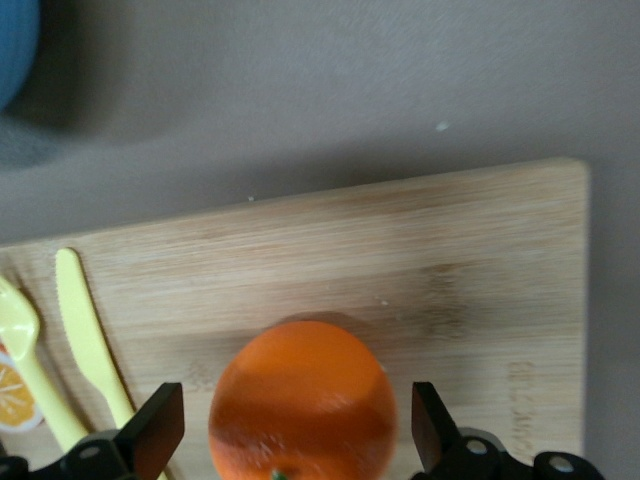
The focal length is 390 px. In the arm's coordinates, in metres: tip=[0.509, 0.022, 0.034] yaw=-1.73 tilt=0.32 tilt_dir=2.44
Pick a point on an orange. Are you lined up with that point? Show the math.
Orange: at (299, 401)
Spot straight below the gripper: (298, 390)
Gap right in the picture ≈ 0.006 m
Gap up in the picture ≈ 0.017 m (measured parallel to the ground, though from here the point appears below the landing spot)
Picture right, in the arm's axes = (cos(yaw), sin(yaw)) = (cos(-1.73), sin(-1.73)) = (-0.159, -0.987)
Picture up, in the arm's axes = (-sin(yaw), cos(yaw)) = (0.987, -0.159)
Move = gap right × picture right + gap up × picture up = 0.006 × (-0.159, -0.987) + 0.017 × (0.987, -0.159) = (0.016, -0.009) m
New position = tip + move = (0.509, 0.022) + (0.016, -0.009) = (0.525, 0.013) m
Distance to move = √(0.016² + (-0.009)²) = 0.018 m
Lined up (within 0.02 m)? 0.018 < 0.02, so yes
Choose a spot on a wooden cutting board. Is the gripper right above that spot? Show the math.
Wooden cutting board: at (399, 260)
Spot straight below the gripper: (298, 390)
Gap right in the picture ≈ 0.039 m
Gap up in the picture ≈ 0.051 m
Picture right, in the arm's axes = (cos(yaw), sin(yaw)) = (cos(-1.73), sin(-1.73)) = (-0.159, -0.987)
Picture up, in the arm's axes = (-sin(yaw), cos(yaw)) = (0.987, -0.159)
Move = gap right × picture right + gap up × picture up = 0.039 × (-0.159, -0.987) + 0.051 × (0.987, -0.159) = (0.044, -0.047) m
New position = tip + move = (0.509, 0.022) + (0.044, -0.047) = (0.553, -0.025) m
Distance to move = √(0.044² + (-0.047)²) = 0.064 m
Lined up (within 0.02 m)? 0.064 ≥ 0.02, so no
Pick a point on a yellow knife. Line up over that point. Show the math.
Yellow knife: at (90, 340)
Spot straight below the gripper: (298, 390)
Gap right in the picture ≈ -0.114 m
Gap up in the picture ≈ 0.003 m
Picture right, in the arm's axes = (cos(yaw), sin(yaw)) = (cos(-1.73), sin(-1.73)) = (-0.159, -0.987)
Picture up, in the arm's axes = (-sin(yaw), cos(yaw)) = (0.987, -0.159)
Move = gap right × picture right + gap up × picture up = -0.114 × (-0.159, -0.987) + 0.003 × (0.987, -0.159) = (0.021, 0.112) m
New position = tip + move = (0.509, 0.022) + (0.021, 0.112) = (0.530, 0.134) m
Distance to move = √(0.021² + 0.112²) = 0.114 m
Lined up to begin with (within 0.02 m)? 0.114 ≥ 0.02, so no
